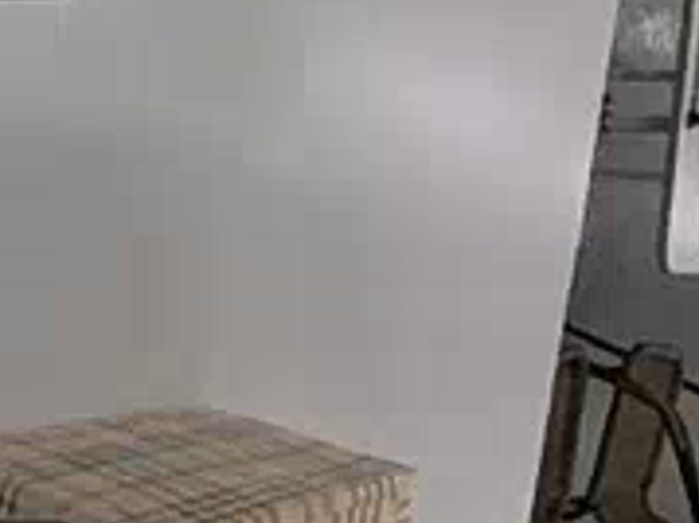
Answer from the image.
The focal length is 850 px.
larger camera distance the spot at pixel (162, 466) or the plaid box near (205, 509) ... The spot at pixel (162, 466).
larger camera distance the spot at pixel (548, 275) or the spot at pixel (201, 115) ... The spot at pixel (548, 275).
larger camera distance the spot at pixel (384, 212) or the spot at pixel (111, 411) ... The spot at pixel (384, 212).
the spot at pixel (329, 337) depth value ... 0.405 m.
